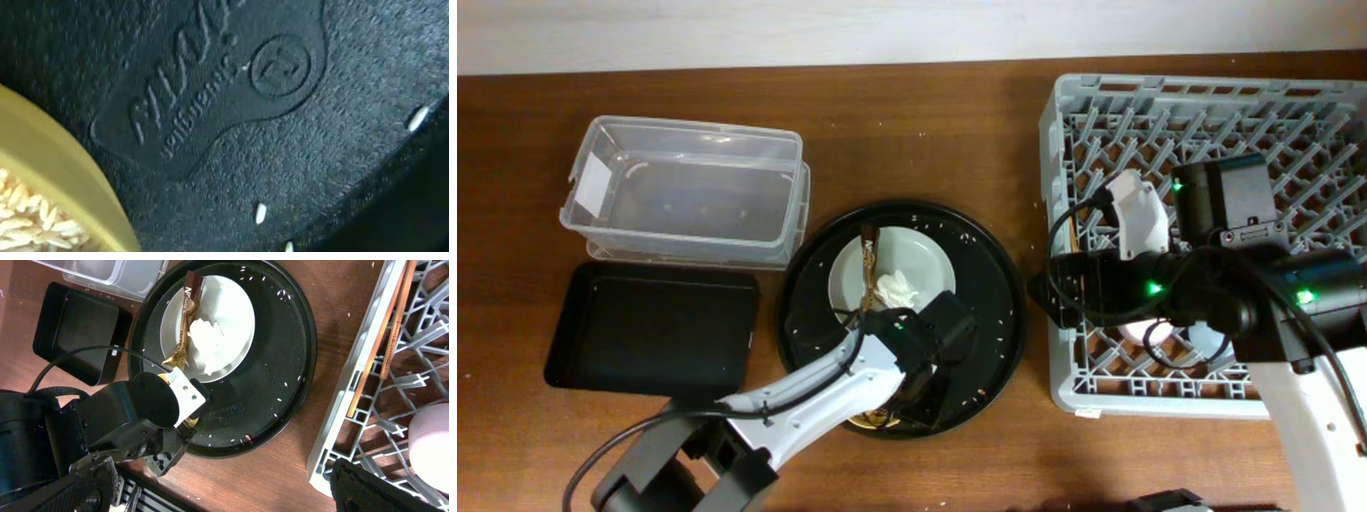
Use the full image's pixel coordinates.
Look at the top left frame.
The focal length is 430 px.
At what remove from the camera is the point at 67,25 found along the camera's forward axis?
87mm

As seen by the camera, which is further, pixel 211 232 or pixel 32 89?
pixel 211 232

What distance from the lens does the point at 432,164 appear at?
0.387 feet

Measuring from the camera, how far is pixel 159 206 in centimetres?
10.9

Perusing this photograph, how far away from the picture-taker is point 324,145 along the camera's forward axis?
0.372ft

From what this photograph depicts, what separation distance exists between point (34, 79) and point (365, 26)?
0.075m

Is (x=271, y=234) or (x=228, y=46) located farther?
(x=271, y=234)

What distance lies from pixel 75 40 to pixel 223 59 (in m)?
0.033

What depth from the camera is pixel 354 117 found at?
4.42 inches

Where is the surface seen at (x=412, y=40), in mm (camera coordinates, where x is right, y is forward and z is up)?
(43, 107, 20)

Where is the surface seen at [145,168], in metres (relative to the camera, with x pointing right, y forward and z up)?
(-0.020, 0.104, -0.011)

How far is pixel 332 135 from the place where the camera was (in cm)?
11.3

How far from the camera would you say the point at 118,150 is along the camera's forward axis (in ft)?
0.329

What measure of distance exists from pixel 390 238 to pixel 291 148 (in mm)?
36

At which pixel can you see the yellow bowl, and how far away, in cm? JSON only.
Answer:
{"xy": [42, 142], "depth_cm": 8.1}

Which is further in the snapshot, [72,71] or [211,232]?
[211,232]

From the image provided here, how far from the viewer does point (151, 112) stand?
98 mm

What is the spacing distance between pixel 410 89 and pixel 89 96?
0.255 feet
